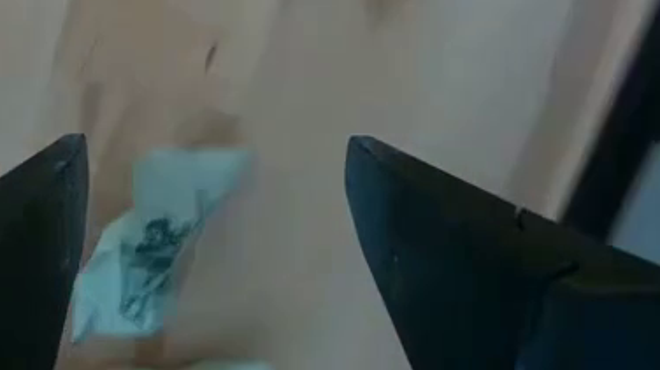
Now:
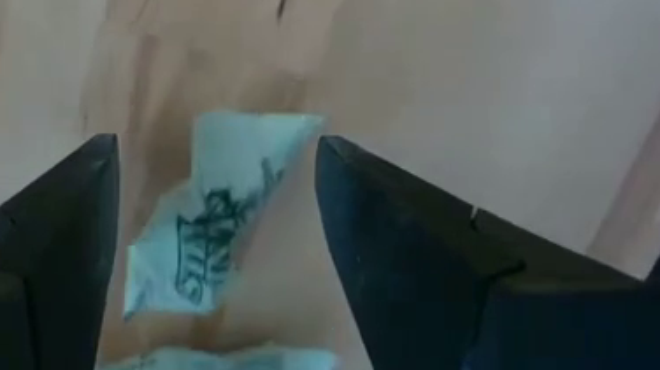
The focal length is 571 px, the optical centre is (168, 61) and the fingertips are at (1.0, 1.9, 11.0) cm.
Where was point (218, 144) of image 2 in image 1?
[157, 178]
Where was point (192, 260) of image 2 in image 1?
[134, 285]
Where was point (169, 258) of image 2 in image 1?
[113, 285]
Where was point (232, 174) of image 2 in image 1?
[169, 205]
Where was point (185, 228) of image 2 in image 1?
[127, 257]
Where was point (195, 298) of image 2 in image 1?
[139, 321]
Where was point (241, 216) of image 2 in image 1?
[178, 244]
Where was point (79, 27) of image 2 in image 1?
[30, 76]
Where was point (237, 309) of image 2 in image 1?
[178, 329]
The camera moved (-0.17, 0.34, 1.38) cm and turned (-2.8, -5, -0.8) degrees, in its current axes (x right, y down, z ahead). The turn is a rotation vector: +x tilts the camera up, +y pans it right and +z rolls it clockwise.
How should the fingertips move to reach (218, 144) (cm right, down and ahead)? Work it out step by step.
In image 1: (157, 178)
Lens distortion: small
Without the rotation = (157, 178) rotated by (2.8, 5, 0.8) degrees = (205, 150)
Parallax in x = 205 - 218 = -13 px
Pixels from centre = 205 - 168 = 37 px
Depth = (focal length * move right - pixels from centre * move ahead) / parallax = (571 * (-0.17) - 37 * 1.38) / (-13) = (-97.07 - 51.06) / (-13) = -148.13 / (-13) = 11.4 cm
Right of the camera = (x - centre x) * depth / focal length = (218 - 168) * 11.4 / 571 = 1.0 cm
Down from the camera = (y - centre y) * depth / focal length = (144 - 61) * 11.4 / 571 = 1.7 cm
From the fingertips = (right, down, depth) - fingertips = (1.0, 1.7, 11.4) - (1.0, 1.9, 11.0) = (0.0, -0.2, 0.4) cm
If I closed now, would that point be between the fingertips? maybe
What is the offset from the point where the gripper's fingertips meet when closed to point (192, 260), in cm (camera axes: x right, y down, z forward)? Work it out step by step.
In image 1: (134, 285)
Lens distortion: small
Without the rotation = (134, 285) rotated by (2.8, 5, 0.8) degrees = (181, 253)
Parallax in x = 181 - 192 = -11 px
Pixels from centre = 181 - 168 = 13 px
Depth = (focal length * move right - pixels from centre * move ahead) / parallax = (571 * (-0.17) - 13 * 1.38) / (-11) = (-97.07 - 17.94) / (-11) = -115.01 / (-11) = 10.5 cm
Right of the camera = (x - centre x) * depth / focal length = (192 - 168) * 10.5 / 571 = 0.4 cm
Down from the camera = (y - centre y) * depth / focal length = (260 - 61) * 10.5 / 571 = 3.7 cm
From the fingertips = (right, down, depth) - fingertips = (0.4, 3.7, 10.5) - (1.0, 1.9, 11.0) = (-0.6, 1.8, -0.5) cm
If I closed now, would that point be between the fingertips? maybe
